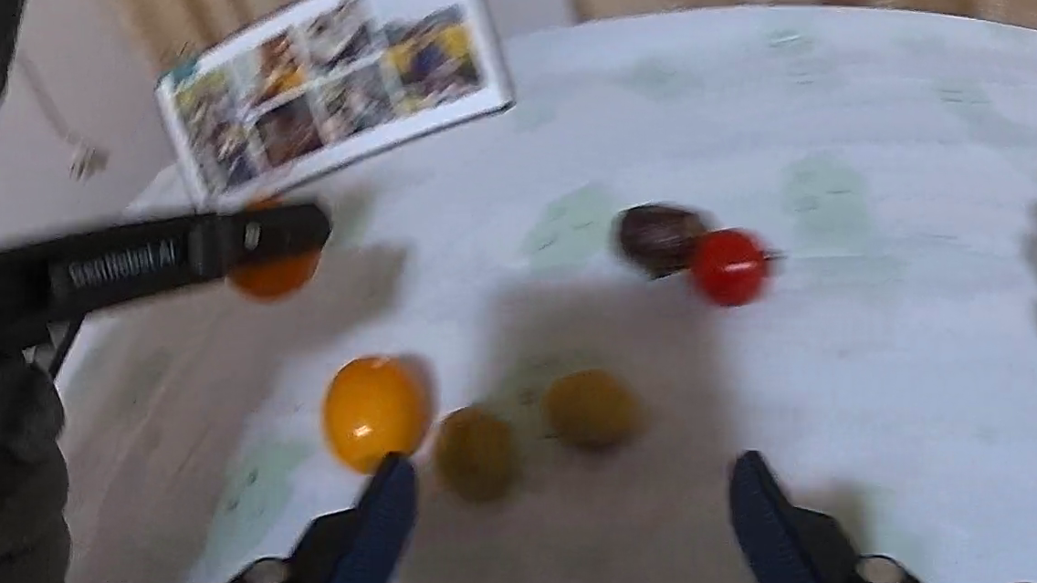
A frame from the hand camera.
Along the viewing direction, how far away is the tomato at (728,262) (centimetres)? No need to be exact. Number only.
19

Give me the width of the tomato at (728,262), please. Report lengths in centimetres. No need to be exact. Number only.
3

